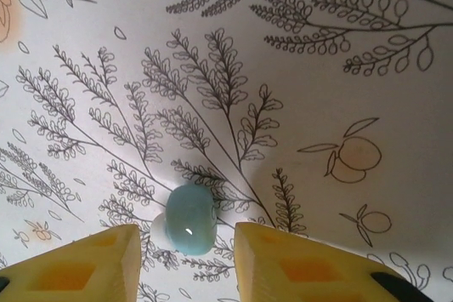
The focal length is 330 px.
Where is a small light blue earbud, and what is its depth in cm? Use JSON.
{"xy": [185, 229], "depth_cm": 9.4}
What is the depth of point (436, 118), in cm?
7.0
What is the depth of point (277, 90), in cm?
8.1
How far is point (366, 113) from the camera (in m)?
0.075
